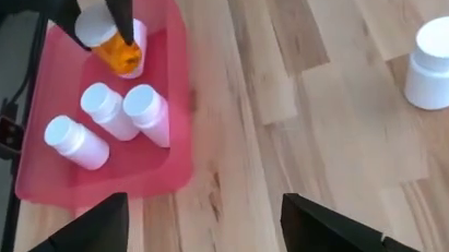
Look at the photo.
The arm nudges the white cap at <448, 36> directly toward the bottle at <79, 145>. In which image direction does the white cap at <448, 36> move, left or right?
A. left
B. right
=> A
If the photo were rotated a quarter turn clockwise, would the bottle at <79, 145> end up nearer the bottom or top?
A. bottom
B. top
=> B
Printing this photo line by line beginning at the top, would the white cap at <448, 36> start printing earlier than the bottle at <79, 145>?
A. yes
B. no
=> A
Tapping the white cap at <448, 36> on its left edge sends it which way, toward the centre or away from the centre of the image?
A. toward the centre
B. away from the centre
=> B
